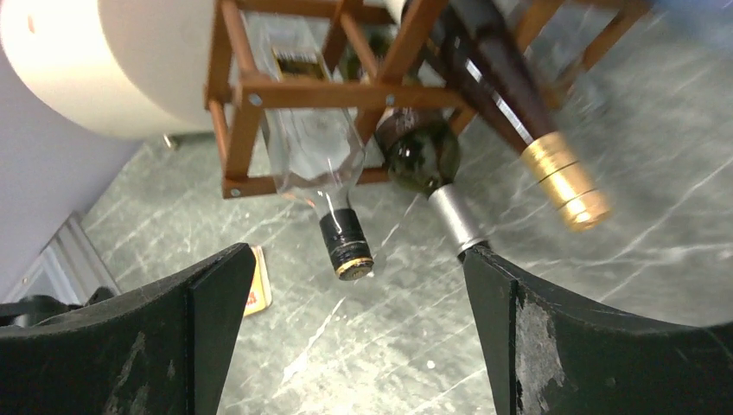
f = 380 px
Relative to the gripper's fingertips, what are the x, y and z of the wine bottle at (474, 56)? Camera axes x right, y up, z backward; units inches.
(3.1, 5.0, -4.8)

